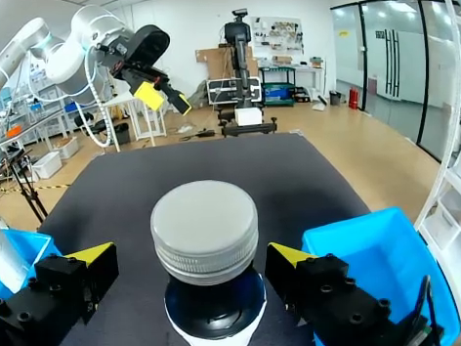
### For a 7 centimetres opening, is the cap near (204, 222) narrow enough? Answer in JSON.
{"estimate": true}

### What's the distance from my viewpoint to the cap near (204, 222), in centimeters? Answer in JSON.
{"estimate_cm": 6.5}

